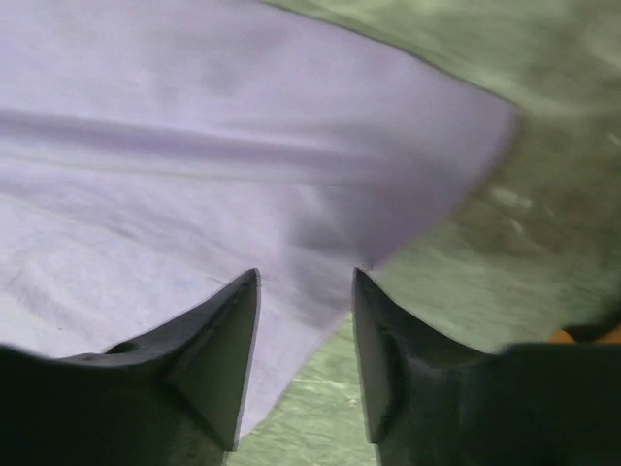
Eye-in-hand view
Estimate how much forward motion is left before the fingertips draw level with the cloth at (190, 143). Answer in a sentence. The gripper's remaining advance to be level with the cloth at (190, 143) is 1.7 inches.
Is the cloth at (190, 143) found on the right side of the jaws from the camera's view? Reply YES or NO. NO
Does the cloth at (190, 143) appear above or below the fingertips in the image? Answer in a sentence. The cloth at (190, 143) appears above the fingertips in the image.
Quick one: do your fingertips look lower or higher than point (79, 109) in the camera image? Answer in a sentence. The fingertips are lower in the camera image.
